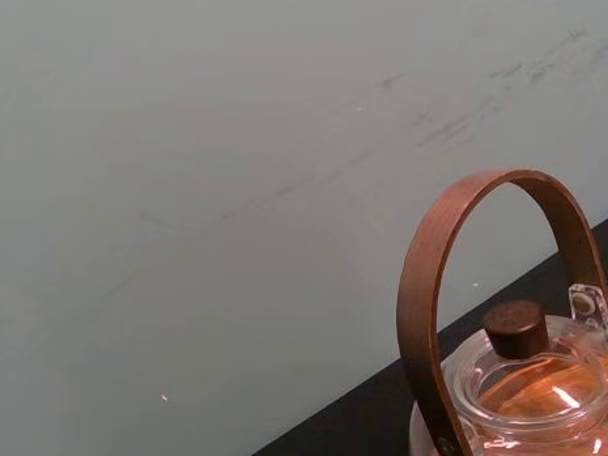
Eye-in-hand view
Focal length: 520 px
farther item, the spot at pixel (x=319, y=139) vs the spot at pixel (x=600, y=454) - the spot at pixel (x=319, y=139)
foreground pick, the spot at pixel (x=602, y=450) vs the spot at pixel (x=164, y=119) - the spot at pixel (x=602, y=450)
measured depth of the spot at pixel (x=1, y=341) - 36.6 centimetres
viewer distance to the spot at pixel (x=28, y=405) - 37.9 centimetres
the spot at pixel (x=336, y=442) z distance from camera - 38.1 centimetres
